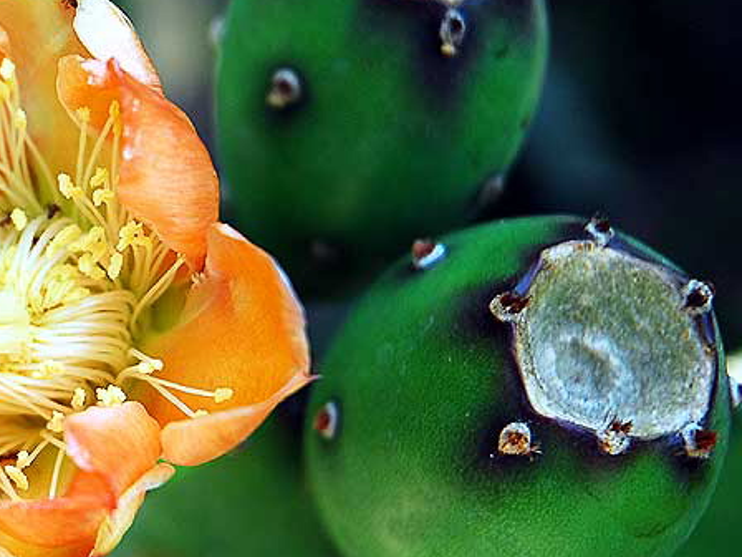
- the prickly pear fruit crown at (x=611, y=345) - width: 2.1 cm
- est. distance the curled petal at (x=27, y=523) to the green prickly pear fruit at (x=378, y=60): 6.4 cm
